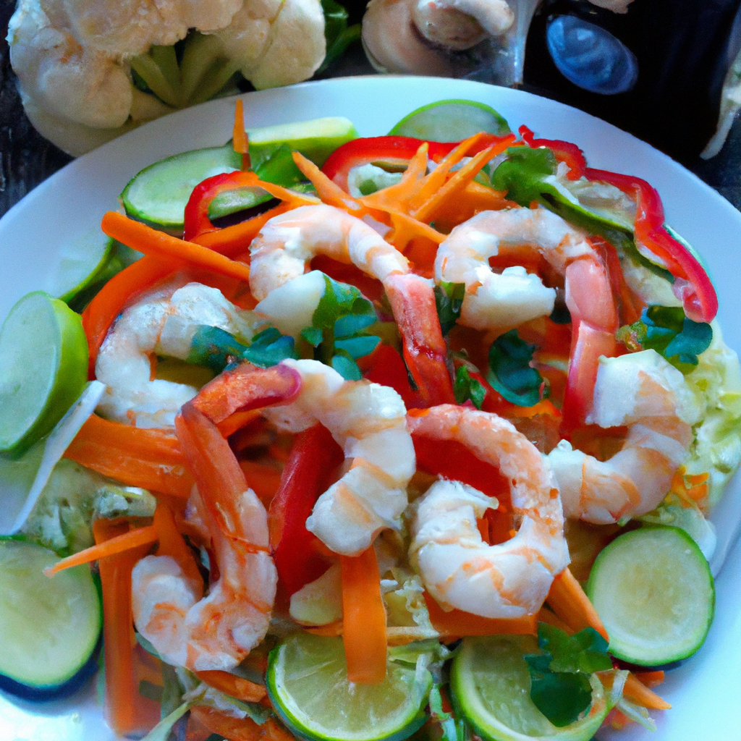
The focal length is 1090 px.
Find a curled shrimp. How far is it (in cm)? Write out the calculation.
Location: (234, 564)
Edges: (201, 669), (214, 427)
Size in the image = sqrt((214 - 201)**2 + (669 - 427)**2) = 242 px
True size ~ 6.4 cm
Depth = focal length * true size / size in the image = 1090 * 6.4 / 242 = 28.8 cm
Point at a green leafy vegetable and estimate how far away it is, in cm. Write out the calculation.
Location: (565, 671)
Edges: (551, 722), (579, 630)
Size in the image = sqrt((579 - 551)**2 + (722 - 630)**2) = 96 px
True size ~ 2.6 cm
Depth = focal length * true size / size in the image = 1090 * 2.6 / 96 = 29.5 cm
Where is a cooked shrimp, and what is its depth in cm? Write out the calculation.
Location: (348, 427)
Edges: (250, 367), (401, 511)
Size in the image = sqrt((401 - 250)**2 + (511 - 367)**2) = 209 px
True size ~ 5.5 cm
Depth = focal length * true size / size in the image = 1090 * 5.5 / 209 = 28.7 cm
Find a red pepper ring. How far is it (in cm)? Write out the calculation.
Location: (388, 153)
Edges: (323, 165), (504, 137)
Size in the image = sqrt((504 - 323)**2 + (165 - 137)**2) = 183 px
True size ~ 6.4 cm
Depth = focal length * true size / size in the image = 1090 * 6.4 / 183 = 38.1 cm
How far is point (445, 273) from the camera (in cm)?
32.7
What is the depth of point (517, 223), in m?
0.34
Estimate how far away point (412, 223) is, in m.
0.35
